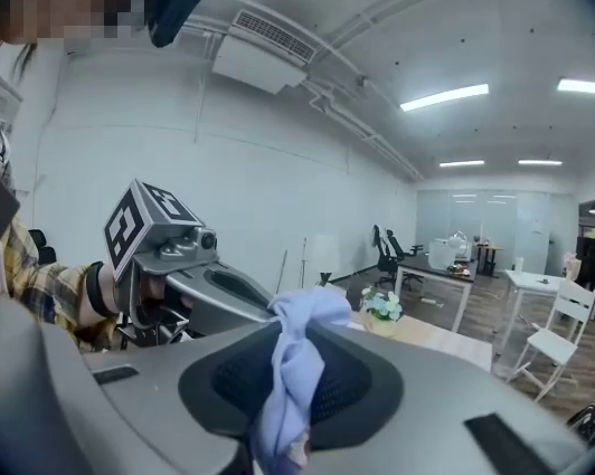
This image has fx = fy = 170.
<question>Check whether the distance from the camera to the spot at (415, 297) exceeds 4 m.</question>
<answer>no</answer>
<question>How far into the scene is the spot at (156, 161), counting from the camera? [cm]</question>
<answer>roughly 128.6 cm</answer>
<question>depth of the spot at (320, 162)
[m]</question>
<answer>roughly 2.536 m</answer>
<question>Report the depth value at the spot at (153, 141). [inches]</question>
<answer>roughly 48.5 in</answer>
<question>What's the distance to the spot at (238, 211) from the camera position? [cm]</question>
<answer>roughly 187.4 cm</answer>
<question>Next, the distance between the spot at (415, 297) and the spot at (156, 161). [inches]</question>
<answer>roughly 152.3 in</answer>
